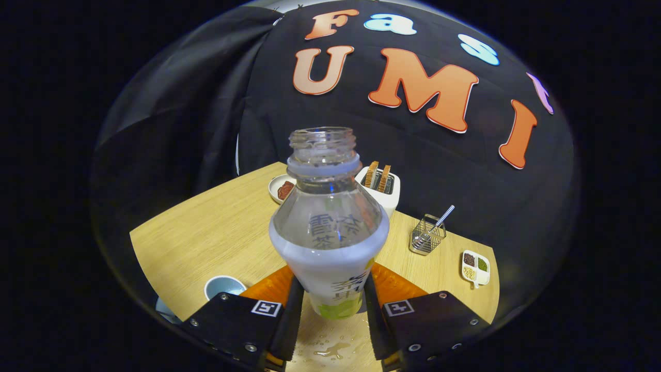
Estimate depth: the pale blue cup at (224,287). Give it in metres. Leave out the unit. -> 0.209
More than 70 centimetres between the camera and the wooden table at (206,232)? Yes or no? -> No
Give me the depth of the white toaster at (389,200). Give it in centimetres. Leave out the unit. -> 36.0
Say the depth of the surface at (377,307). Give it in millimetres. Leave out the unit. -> 73
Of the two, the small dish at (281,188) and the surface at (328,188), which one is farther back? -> small dish at (281,188)
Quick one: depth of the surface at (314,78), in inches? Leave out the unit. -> 22.3
